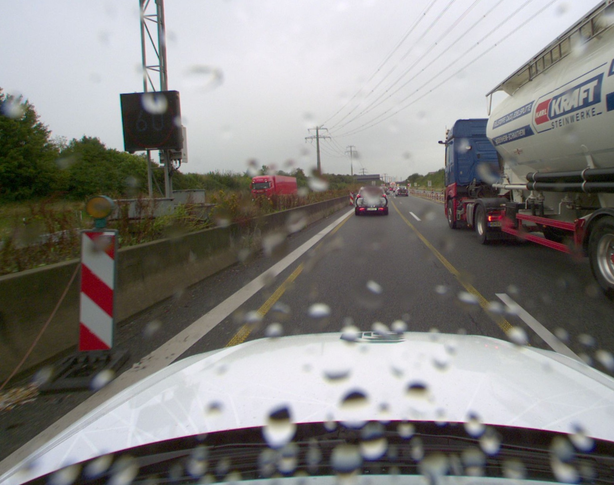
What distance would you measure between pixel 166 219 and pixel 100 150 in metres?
49.8

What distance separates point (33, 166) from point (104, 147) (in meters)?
9.77

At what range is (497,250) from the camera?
842 cm

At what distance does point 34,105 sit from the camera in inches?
1693

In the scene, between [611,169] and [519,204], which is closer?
[611,169]

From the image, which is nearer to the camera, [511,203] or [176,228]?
[176,228]

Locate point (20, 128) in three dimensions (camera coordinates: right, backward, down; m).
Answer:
(-26.75, -40.49, -11.00)

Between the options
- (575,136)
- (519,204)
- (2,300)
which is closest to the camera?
(2,300)

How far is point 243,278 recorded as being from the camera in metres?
7.02

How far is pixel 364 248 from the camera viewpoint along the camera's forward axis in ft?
31.6

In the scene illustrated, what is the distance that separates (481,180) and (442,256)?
5.03m

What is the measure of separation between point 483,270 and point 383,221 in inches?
409

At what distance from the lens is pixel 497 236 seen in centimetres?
847

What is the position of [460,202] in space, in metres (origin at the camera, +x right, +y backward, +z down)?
(5.07, -12.03, -1.27)

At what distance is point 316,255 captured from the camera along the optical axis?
9.08 m

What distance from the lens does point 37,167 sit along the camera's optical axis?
41182mm

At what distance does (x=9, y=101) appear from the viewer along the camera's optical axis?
42850mm

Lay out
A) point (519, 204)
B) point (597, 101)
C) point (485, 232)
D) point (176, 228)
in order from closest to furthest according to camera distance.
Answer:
point (597, 101)
point (176, 228)
point (519, 204)
point (485, 232)

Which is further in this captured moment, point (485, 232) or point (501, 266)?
point (485, 232)

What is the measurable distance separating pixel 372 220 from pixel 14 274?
14.9 meters

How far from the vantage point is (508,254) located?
8004 mm

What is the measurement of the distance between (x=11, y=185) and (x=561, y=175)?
46809 mm

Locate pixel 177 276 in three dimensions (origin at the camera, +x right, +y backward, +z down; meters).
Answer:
(-1.85, -6.28, 0.46)
